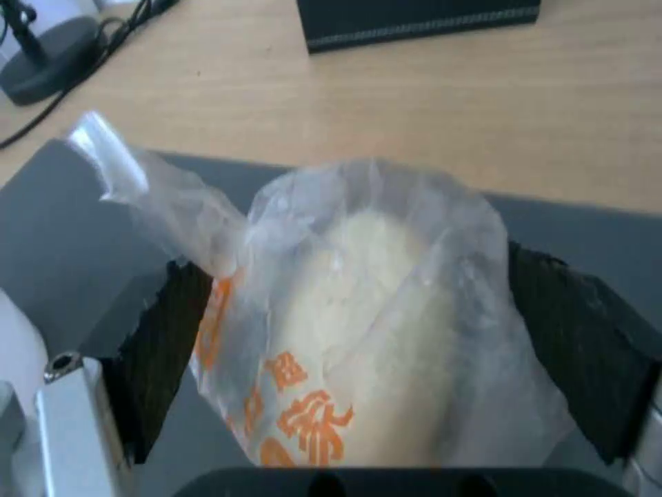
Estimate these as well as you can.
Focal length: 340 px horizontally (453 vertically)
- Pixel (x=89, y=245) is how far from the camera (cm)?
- The camera is 27.1cm from pixel (x=89, y=245).
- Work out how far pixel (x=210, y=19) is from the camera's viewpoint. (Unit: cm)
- Its depth is about 45.8cm.
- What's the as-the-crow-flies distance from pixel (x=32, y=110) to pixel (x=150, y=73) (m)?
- Somewhere around 0.184m.
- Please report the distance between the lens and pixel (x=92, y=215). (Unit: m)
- It's roughly 0.290m from the lens.
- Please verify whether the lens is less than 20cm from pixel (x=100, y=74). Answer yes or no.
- No.
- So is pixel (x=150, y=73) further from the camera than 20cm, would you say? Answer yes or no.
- Yes.
